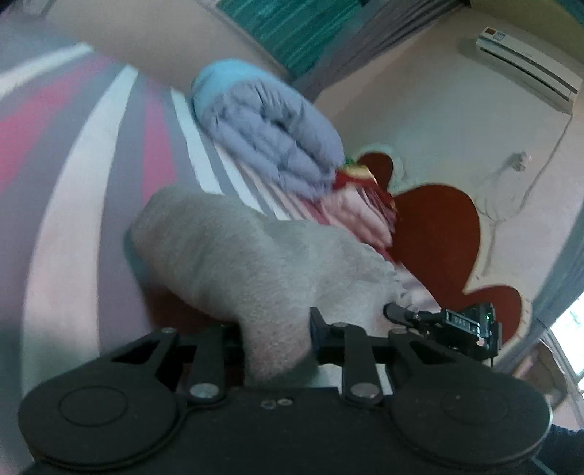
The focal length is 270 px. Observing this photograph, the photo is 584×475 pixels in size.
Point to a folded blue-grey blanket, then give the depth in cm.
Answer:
(277,124), 74.3 cm

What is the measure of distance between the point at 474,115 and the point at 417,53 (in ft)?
2.38

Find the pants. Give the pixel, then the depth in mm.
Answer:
(237, 252), 126 mm

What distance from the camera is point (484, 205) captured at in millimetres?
1047

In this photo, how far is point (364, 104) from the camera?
5.481 ft

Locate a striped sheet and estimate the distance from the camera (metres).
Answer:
(73, 183), 0.169 metres

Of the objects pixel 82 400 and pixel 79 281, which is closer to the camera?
pixel 82 400

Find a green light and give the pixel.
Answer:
(488, 316)

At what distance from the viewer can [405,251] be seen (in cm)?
124.1

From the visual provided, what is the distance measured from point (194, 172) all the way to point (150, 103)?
243mm

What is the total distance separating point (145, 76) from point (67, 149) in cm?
60.4

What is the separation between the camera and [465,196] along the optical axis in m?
1.10

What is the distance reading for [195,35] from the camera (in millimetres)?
993

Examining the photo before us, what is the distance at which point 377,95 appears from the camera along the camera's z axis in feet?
5.31

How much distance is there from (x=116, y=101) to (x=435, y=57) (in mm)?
2001

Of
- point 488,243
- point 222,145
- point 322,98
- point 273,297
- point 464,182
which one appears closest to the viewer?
point 273,297

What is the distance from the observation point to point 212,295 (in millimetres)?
121

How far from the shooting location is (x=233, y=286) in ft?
0.38

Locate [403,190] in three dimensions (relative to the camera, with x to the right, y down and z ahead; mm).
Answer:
(611, -287, 1314)

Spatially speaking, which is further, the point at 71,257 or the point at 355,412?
the point at 71,257

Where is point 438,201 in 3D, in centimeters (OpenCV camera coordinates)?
(74.7, -21.7, 118.4)
